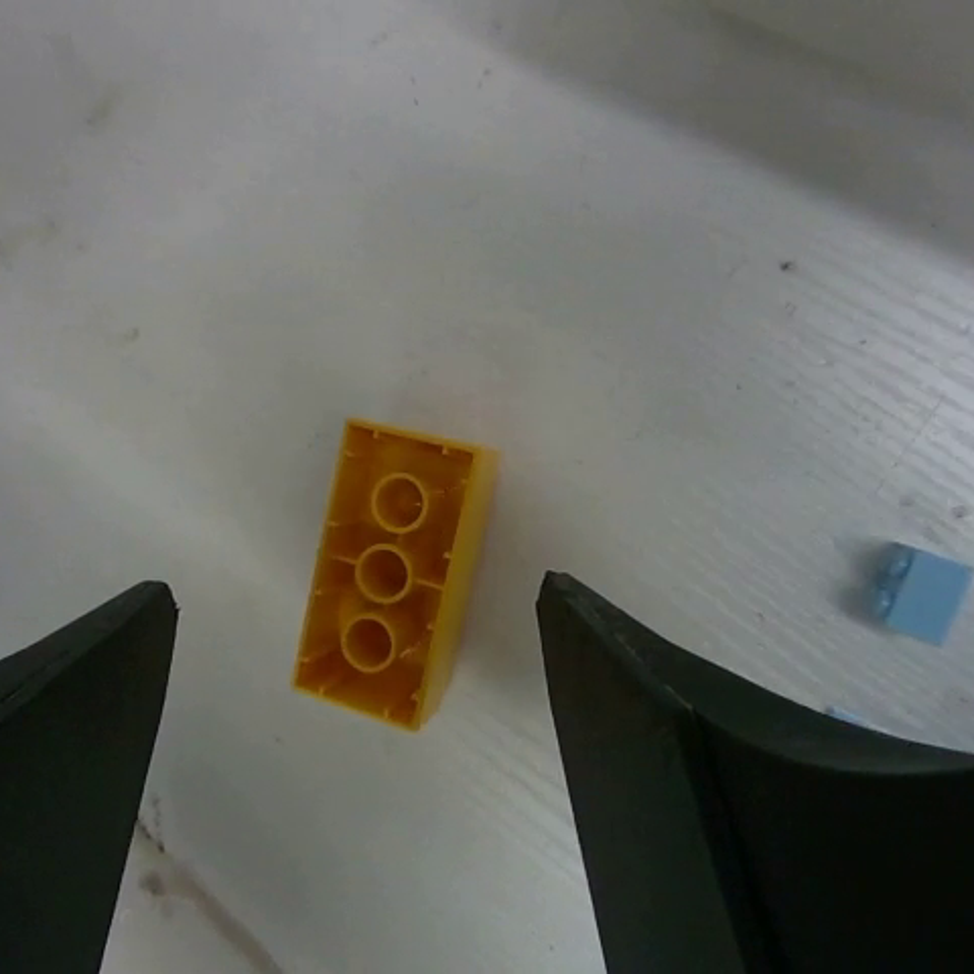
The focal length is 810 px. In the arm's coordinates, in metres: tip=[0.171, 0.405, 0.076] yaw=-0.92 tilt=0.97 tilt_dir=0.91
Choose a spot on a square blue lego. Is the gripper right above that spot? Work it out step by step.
Square blue lego: pixel (922, 587)
Going straight down, the gripper lands at: (400, 587)
Gap right in the image ≈ 0.099 m
Gap up in the image ≈ 0.001 m
Image right, in the arm's axes = (cos(yaw), sin(yaw)) = (cos(-0.92), sin(-0.92)) = (0.606, -0.796)
Image up, in the arm's axes = (-sin(yaw), cos(yaw)) = (0.796, 0.606)
Move = gap right · image right + gap up · image up = 0.099 · (0.606, -0.796) + 0.001 · (0.796, 0.606) = (0.061, -0.078) m
Target = tip + move = (0.171, 0.405) + (0.061, -0.078) = (0.232, 0.327) m
Distance to move = √(0.061² + (-0.078)²) = 0.099 m
Lined up (within 0.02 m)? 0.099 ≥ 0.02, so no
